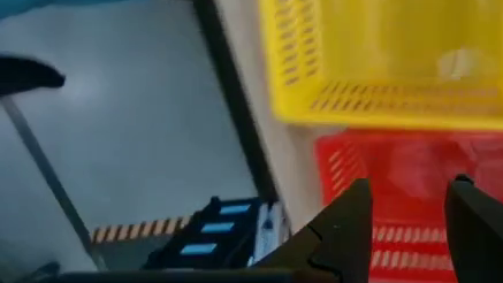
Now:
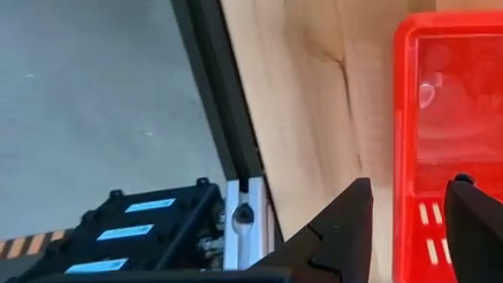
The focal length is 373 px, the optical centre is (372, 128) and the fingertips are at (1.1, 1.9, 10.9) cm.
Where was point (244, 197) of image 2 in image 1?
[269, 214]
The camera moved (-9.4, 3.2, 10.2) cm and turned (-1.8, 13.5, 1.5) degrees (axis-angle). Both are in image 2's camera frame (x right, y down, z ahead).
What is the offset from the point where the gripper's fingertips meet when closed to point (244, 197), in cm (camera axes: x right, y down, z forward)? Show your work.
Match in image 1: (269, 214)
Lens distortion: small
Without the rotation = (269, 214) rotated by (1.8, -13.5, -1.5) degrees = (169, 214)
Disparity in x = 169 − 244 = -75 px
Pixels from centre = 169 − 372 = -203 px
Depth = (focal length × move right − pixels from centre × move ahead) ÷ disparity = (373 × (-9.4) − (-203) × 10.2) ÷ (-75) = (-3506.2 − (-2070.6)) ÷ (-75) = -1435.6 ÷ (-75) = 19.1 cm
Right of the camera = (x − centre x) × depth ÷ focal length = (244 − 372) × 19.1 ÷ 373 = -6.6 cm
Down from the camera = (y − centre y) × depth ÷ focal length = (197 − 128) × 19.1 ÷ 373 = 3.5 cm
Offset = (right, down, depth) − fingertips = (-6.6, 3.5, 19.1) − (1.1, 1.9, 10.9) = (-7.7, 1.6, 8.2) cm
Would the fingertips close on that exact spot? no
